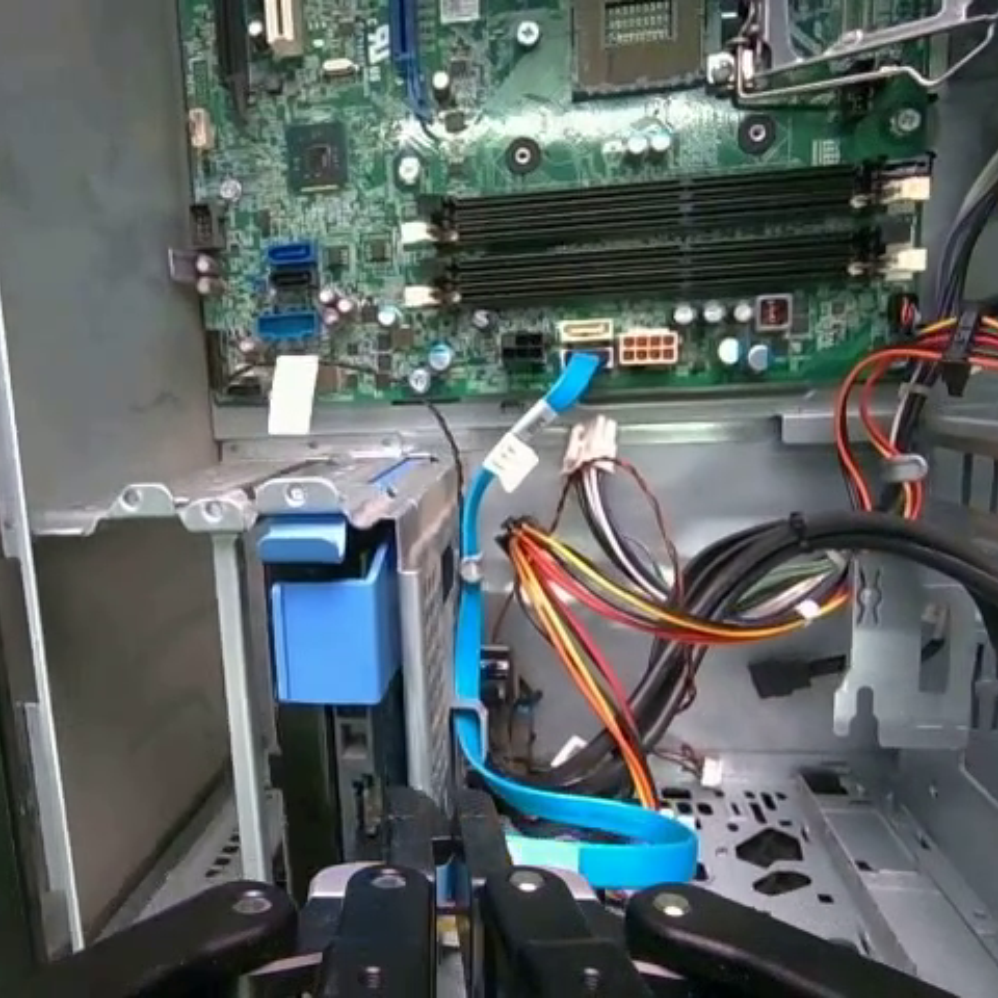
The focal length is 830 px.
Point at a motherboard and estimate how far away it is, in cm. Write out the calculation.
Position in the image: (456, 192)
Edge pixels: (194, 201), (922, 201)
Apparent span = 922 - 194 = 728 px
Real span ≈ 24.0 cm
Distance = focal length · real span / apparent span = 830 · 24.0 / 728 = 27.4 cm
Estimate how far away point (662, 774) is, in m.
0.317
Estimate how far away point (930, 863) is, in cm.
25.7
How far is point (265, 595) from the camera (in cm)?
18.3
